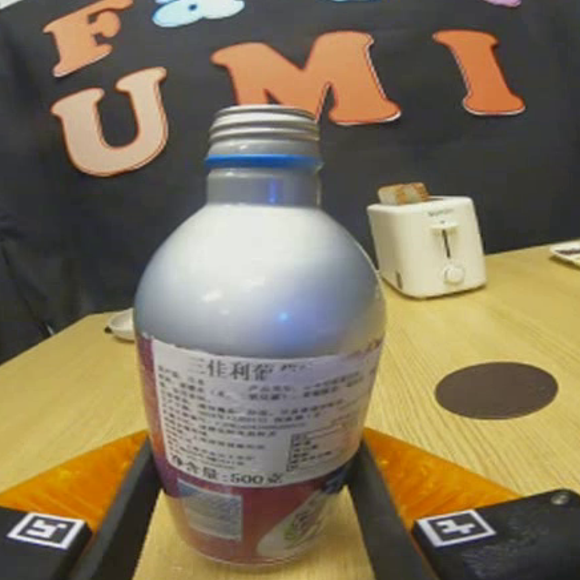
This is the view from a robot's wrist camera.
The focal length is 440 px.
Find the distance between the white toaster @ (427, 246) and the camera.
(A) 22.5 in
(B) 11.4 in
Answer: (A) 22.5 in
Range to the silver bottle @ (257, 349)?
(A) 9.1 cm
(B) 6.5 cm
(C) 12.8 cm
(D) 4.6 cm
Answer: (A) 9.1 cm
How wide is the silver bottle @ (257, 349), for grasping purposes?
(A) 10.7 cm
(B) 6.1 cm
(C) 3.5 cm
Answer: (B) 6.1 cm
